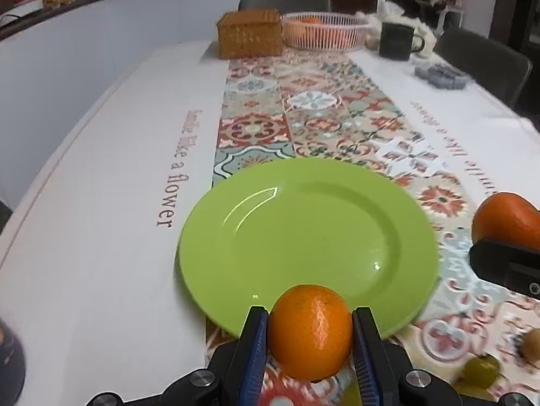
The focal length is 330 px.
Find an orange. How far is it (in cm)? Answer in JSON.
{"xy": [311, 319], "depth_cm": 10.6}
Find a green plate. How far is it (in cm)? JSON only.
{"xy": [281, 224], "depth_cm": 30.4}
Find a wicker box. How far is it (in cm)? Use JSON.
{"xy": [248, 32], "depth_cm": 67.3}
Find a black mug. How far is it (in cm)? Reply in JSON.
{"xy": [398, 37], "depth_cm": 70.8}
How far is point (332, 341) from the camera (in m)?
0.106
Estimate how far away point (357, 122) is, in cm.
46.9
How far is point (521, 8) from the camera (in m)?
1.236
